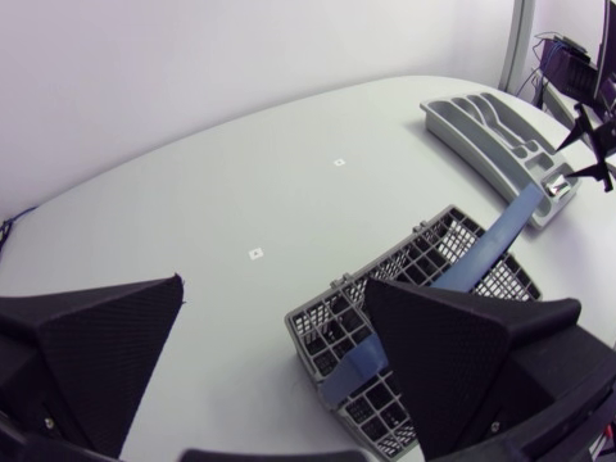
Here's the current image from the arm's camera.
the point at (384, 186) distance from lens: 482 mm.
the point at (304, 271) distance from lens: 389 mm.
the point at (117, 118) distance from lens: 492 mm.
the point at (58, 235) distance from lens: 432 mm.
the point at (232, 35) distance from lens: 497 mm.
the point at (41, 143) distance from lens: 412 mm.
